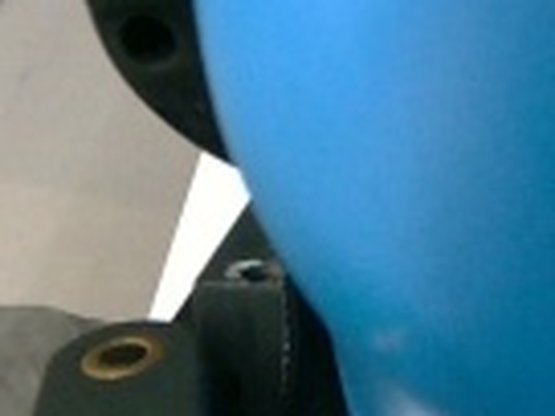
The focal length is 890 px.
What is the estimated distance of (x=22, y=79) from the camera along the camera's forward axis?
1.340m

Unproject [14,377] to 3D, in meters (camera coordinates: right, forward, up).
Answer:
(-0.101, 0.398, -0.067)

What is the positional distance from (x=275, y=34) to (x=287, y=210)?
0.011m

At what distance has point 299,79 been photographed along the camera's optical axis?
5.1 centimetres

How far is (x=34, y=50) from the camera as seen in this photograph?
136.5 centimetres

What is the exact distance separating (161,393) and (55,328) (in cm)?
37.1

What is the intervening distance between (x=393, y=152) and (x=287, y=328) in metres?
0.039

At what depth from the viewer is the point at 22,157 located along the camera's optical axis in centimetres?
127.3

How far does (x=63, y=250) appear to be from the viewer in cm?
118.9

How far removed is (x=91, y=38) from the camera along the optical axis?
4.509 feet

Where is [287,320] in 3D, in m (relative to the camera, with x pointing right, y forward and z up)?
(0.001, 0.084, -0.010)

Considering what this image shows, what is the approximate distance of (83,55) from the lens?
1359 mm

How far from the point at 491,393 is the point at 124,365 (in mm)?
40

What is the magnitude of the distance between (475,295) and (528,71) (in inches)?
0.52

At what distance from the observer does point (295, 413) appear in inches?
3.29

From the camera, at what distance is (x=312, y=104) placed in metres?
0.051

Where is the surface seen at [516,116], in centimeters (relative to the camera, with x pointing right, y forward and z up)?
(1.2, 4.4, 0.5)
